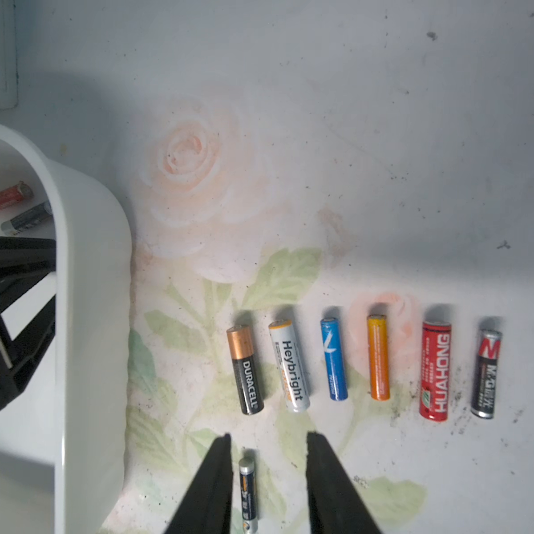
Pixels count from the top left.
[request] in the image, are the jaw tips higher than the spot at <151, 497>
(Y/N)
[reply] Y.
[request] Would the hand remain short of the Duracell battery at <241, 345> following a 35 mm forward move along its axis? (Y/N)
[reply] Y
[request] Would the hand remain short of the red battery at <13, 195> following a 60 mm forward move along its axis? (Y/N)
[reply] Y
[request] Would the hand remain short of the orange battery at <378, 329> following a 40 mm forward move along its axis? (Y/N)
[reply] Y
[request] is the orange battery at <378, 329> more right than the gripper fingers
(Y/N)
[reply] Y
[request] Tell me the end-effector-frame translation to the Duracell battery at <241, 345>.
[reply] In the end effector's frame, the offset from the fingertips to the Duracell battery at <241, 345> is 12 mm to the left, 25 mm down and 76 mm forward.
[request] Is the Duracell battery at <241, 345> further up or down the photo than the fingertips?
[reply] In the photo, the Duracell battery at <241, 345> appears further up.
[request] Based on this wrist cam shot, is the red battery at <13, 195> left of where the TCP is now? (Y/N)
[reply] Y
